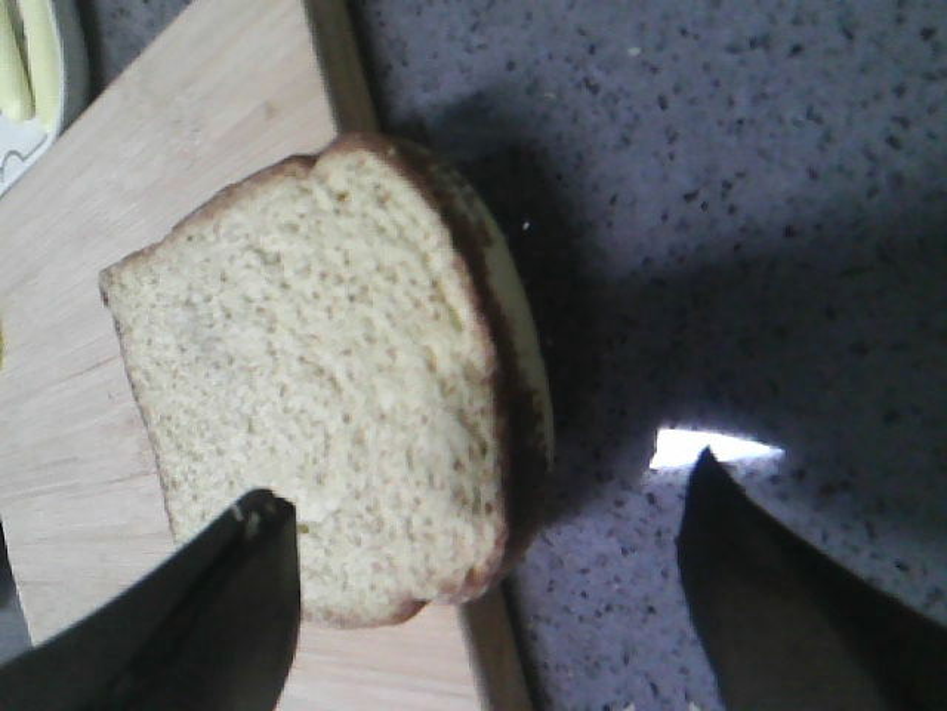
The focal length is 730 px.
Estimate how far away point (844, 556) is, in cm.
13.8
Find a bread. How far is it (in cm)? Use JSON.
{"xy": [318, 371], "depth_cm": 17.5}
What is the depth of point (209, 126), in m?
0.22
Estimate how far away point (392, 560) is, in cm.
16.8
